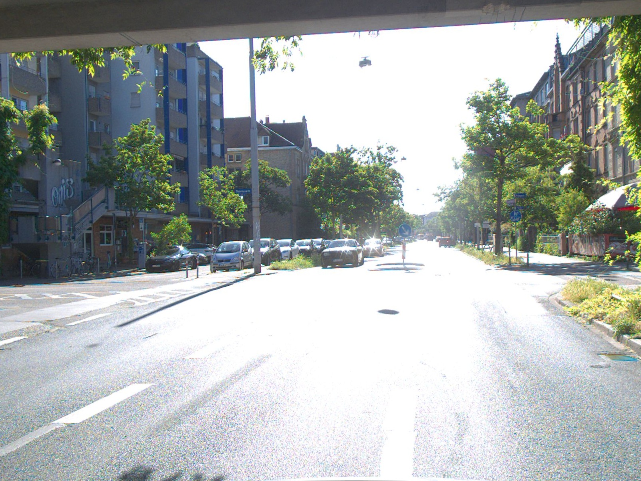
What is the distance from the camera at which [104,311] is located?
1485 cm

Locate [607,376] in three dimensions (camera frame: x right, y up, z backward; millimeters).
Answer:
(3175, -1437, -7013)

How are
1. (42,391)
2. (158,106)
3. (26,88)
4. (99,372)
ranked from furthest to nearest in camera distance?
(158,106), (26,88), (99,372), (42,391)

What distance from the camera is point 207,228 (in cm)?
7296

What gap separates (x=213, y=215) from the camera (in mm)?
62013

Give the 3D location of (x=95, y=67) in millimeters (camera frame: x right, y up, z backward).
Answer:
(-3906, 2857, -11421)

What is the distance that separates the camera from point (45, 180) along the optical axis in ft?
116

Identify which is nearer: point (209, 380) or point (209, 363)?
point (209, 380)

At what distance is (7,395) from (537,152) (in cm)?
3370

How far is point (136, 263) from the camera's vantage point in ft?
150

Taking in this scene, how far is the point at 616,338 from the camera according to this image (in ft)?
31.8

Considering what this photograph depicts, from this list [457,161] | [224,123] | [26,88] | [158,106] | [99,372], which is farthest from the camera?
[224,123]

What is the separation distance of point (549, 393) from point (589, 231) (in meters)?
28.6

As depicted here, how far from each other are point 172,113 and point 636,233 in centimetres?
5496

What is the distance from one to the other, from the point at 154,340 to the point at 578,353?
6.26 meters

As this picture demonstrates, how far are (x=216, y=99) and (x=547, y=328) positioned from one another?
70.0m

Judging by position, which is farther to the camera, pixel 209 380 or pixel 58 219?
pixel 58 219

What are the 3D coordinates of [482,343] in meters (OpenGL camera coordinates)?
(2.34, -1.42, -9.28)

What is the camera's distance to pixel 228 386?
6.74 metres

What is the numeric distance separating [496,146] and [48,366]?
2947cm

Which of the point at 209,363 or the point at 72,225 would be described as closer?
the point at 209,363

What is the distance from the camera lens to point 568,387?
21.6 feet

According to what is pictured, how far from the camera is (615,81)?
415 inches
